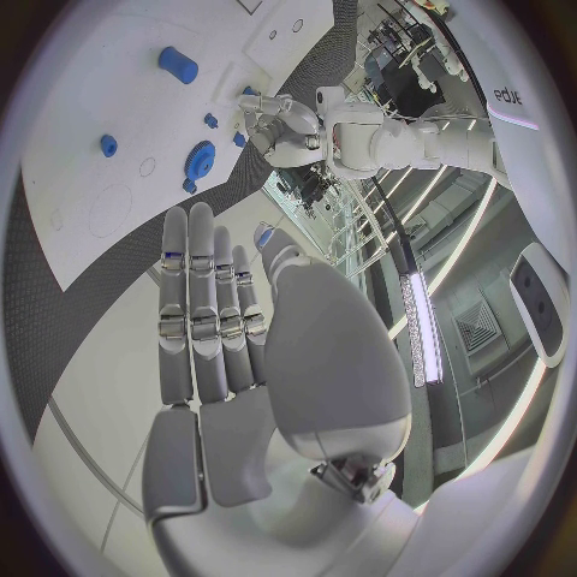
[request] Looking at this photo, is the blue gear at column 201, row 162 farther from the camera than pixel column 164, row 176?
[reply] Yes
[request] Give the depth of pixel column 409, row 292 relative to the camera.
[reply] The depth is 55.6 cm.
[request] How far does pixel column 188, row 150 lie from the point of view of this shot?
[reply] Maybe 19.0 cm.
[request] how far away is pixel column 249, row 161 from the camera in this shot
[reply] Somewhere near 42.6 cm.
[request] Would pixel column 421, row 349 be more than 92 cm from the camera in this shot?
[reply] No
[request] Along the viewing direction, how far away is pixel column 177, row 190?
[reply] About 23.5 cm.
